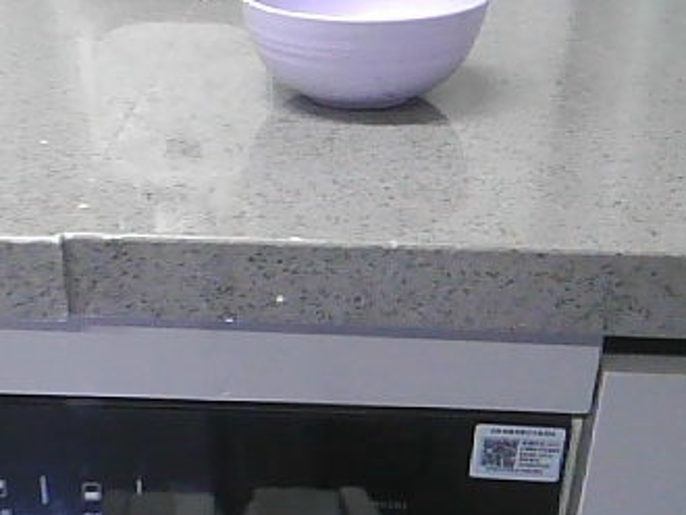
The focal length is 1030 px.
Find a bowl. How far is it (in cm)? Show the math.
Pixel: (350, 34)
Endpoints: (252, 35), (475, 35)
Span in pixels = 475 - 252 = 223 px
Real span: about 11.5 cm
Distance = focal length * real span / span in pixels = 1030 * 11.5 / 223 = 53.1 cm
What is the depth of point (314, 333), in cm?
45.4
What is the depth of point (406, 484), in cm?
49.0
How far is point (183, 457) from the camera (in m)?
0.494
